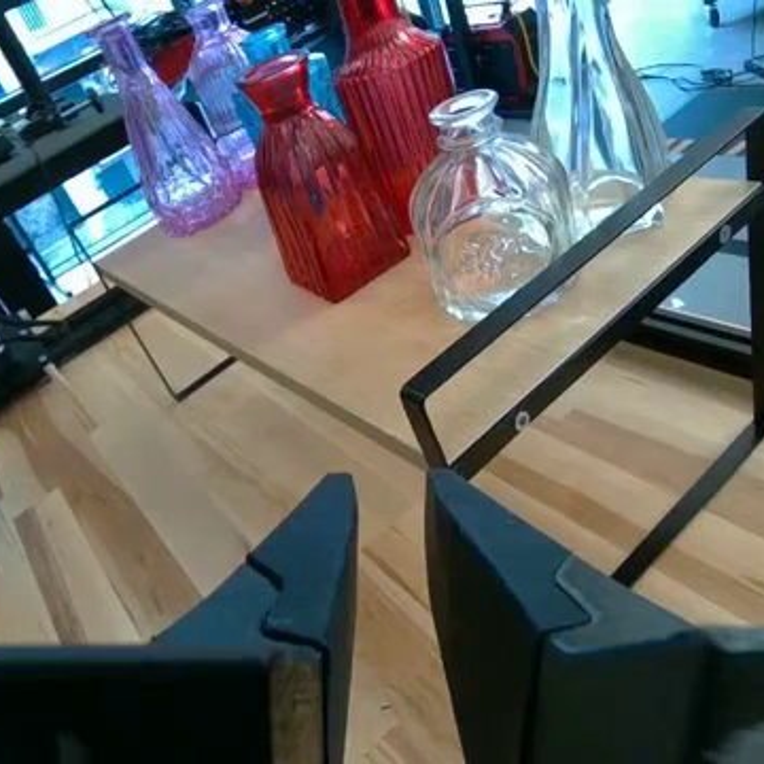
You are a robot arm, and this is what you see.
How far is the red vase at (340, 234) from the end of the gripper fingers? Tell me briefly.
24.6 cm, roughly.
